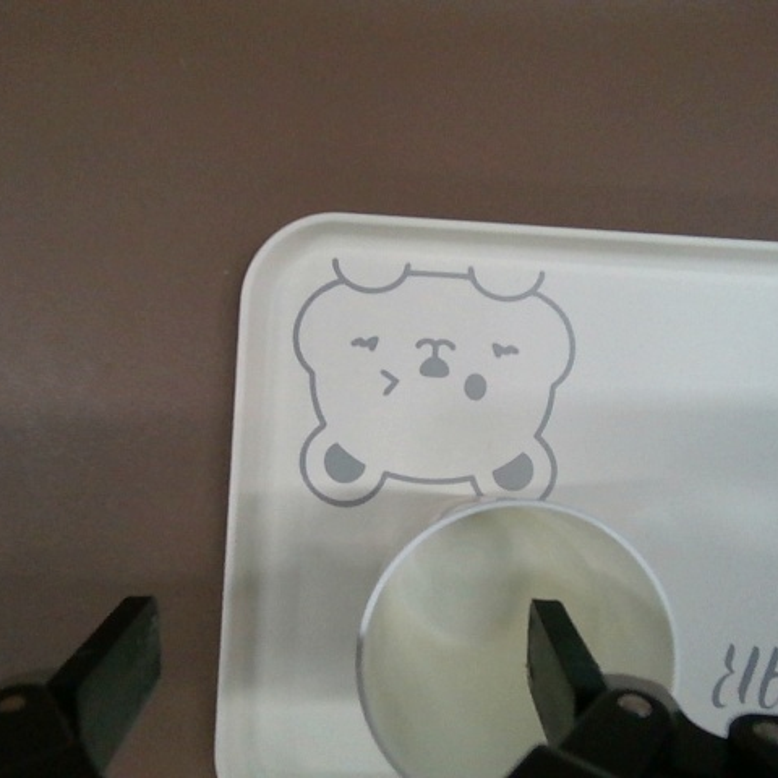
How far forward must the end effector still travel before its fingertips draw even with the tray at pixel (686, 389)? Roughly 7.6 centimeters
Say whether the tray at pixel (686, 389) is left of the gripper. No
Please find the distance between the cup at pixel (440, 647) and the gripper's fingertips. Roughly 7.4 centimeters
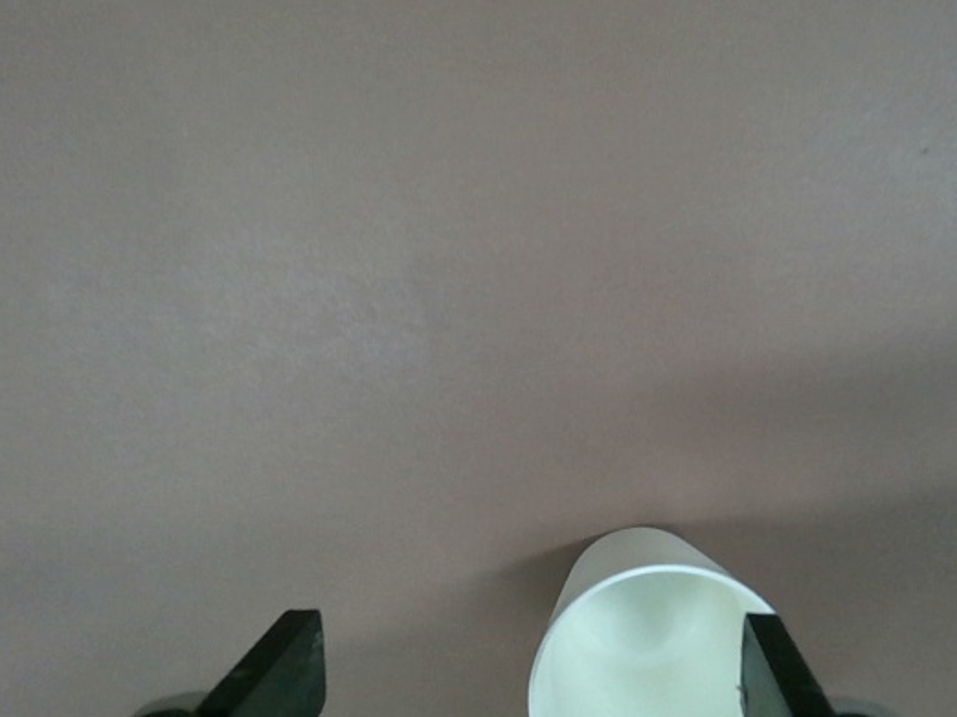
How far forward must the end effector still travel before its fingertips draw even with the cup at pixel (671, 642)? Roughly 11.1 centimeters
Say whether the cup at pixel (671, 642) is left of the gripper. No
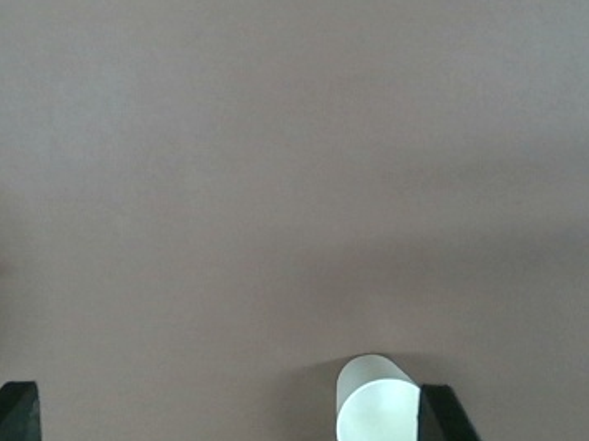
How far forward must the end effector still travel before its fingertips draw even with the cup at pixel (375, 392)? Roughly 30.4 centimeters
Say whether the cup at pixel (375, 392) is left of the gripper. No
